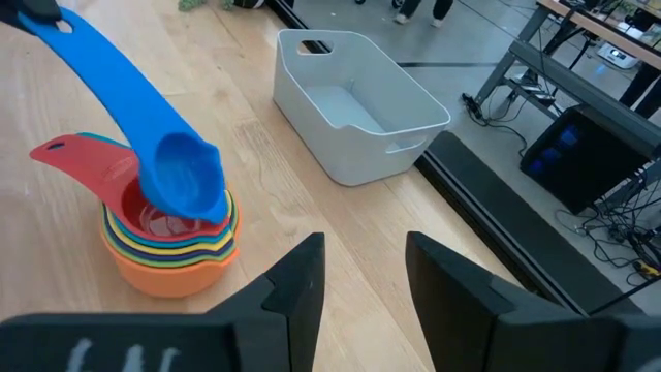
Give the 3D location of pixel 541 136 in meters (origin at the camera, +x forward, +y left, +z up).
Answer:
(2.025, -1.283, 0.313)

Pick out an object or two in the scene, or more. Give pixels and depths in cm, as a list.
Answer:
- blue plastic measuring cup [185, 177]: 19.9 cm

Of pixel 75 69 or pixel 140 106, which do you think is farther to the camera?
pixel 140 106

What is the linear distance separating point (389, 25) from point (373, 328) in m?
3.372

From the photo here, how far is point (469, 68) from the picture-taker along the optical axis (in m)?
3.037

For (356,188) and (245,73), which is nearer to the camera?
(356,188)

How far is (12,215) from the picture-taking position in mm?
237

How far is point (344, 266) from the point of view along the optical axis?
11.65 inches

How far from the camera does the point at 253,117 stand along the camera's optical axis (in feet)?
1.293

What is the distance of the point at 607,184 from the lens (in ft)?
5.980

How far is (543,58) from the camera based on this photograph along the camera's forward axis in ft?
7.184

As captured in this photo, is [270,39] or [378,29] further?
[378,29]

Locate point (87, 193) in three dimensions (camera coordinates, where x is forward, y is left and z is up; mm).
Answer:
(266, 196, -4)

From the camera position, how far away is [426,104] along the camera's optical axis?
388 mm

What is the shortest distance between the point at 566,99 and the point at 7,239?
2906mm

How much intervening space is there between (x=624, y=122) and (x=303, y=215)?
218.3 centimetres

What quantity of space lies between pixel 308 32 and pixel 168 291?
13.02 inches

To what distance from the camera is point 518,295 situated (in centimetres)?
6.4
